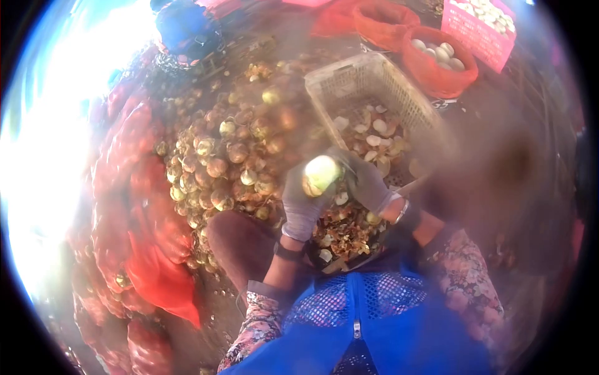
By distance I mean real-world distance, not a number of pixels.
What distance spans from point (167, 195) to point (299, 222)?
0.81 metres

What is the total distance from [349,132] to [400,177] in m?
0.28

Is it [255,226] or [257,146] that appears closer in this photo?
[255,226]

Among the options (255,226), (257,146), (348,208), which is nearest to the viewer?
(255,226)

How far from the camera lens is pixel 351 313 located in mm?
209

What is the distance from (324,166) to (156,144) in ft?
3.80

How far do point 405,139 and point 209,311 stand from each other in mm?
1249

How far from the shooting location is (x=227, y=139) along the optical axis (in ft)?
2.50

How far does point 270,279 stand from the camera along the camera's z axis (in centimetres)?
34.3

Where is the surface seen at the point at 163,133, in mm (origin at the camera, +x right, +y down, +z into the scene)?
(-906, -282, 1039)

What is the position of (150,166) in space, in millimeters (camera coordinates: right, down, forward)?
(-900, -55, 916)

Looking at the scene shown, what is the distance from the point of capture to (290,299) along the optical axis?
0.32 meters

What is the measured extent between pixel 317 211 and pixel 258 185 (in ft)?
1.49

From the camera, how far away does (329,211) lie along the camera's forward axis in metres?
0.71

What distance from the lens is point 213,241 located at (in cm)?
39.4

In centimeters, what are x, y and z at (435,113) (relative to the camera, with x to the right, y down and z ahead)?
(45.8, -20.6, 49.2)

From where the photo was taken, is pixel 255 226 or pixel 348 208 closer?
pixel 255 226

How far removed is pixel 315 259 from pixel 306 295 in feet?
1.40

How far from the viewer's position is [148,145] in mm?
978

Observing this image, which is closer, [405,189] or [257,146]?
[405,189]

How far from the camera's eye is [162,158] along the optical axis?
3.178 feet

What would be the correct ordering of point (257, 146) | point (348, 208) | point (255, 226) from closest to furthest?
point (255, 226)
point (348, 208)
point (257, 146)

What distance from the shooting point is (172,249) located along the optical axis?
0.74 metres
